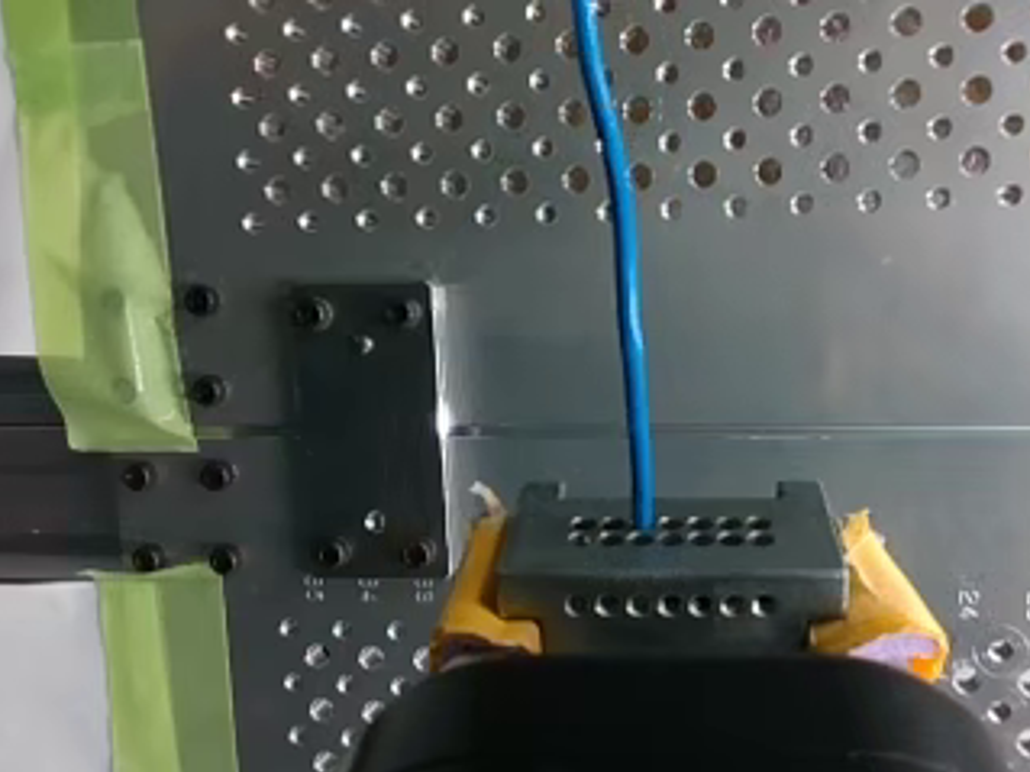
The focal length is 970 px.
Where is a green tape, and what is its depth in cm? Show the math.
Pixel: (92, 169)
Edge pixels: (26, 234), (163, 215)
Size in the image = sqrt((163 - 26)^2 + (234 - 215)^2) = 138 px
Physical size: about 4.9 cm
Depth = focal length * physical size / size in the image = 970 * 4.9 / 138 = 34.4 cm
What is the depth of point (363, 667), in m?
0.342
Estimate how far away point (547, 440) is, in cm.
31.9
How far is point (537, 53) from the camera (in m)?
0.300
